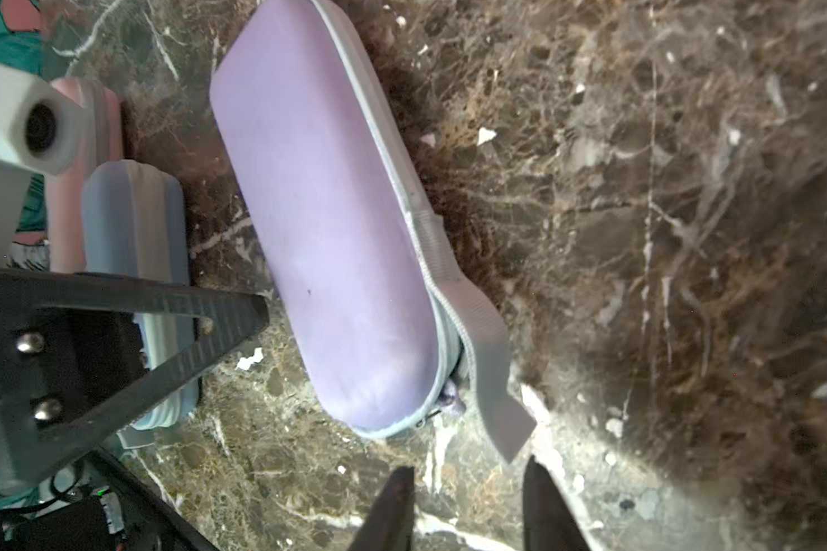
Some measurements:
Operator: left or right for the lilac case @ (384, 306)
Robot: Left.
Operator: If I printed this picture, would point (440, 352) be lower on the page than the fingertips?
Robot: No.
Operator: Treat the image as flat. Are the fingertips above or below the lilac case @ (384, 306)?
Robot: Below.
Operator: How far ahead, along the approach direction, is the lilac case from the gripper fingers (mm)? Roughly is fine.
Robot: 47 mm.
